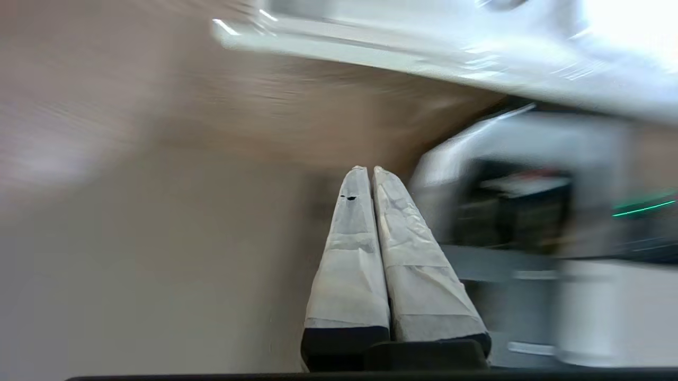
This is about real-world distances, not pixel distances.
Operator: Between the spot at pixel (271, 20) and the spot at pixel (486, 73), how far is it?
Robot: 10.1 inches
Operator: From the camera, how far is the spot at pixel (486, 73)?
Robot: 15.3 inches
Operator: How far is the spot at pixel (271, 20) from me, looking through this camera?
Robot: 15.9 inches
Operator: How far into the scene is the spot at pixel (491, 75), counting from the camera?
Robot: 15.3 inches
